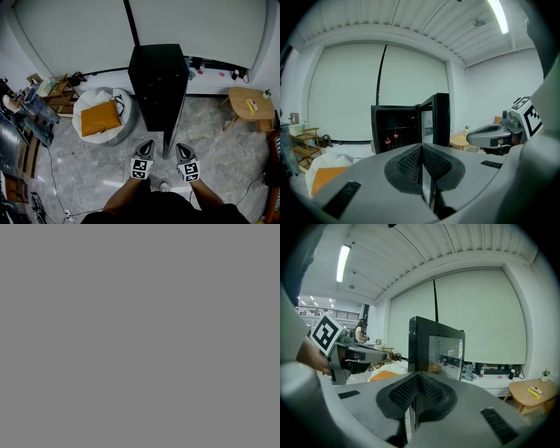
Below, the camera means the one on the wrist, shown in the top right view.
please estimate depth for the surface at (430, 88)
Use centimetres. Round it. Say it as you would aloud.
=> One hundred forty-nine centimetres
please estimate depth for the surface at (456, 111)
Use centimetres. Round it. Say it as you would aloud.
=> One hundred sixty-three centimetres
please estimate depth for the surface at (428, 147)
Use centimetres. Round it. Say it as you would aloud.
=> Nine centimetres
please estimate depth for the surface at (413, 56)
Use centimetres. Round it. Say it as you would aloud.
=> One hundred twenty-eight centimetres
